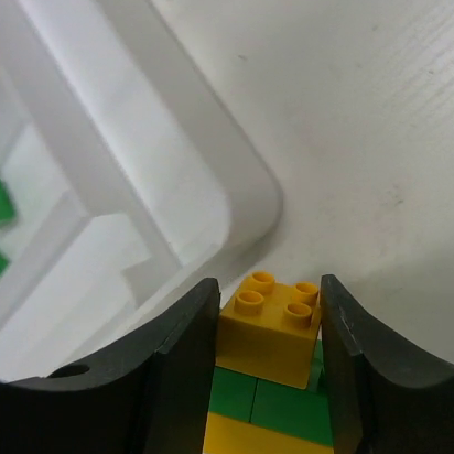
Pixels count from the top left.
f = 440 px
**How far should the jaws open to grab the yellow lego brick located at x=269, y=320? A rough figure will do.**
~3 cm

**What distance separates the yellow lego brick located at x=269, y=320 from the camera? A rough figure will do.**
~14 cm

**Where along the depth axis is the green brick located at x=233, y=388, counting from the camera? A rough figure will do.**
~14 cm

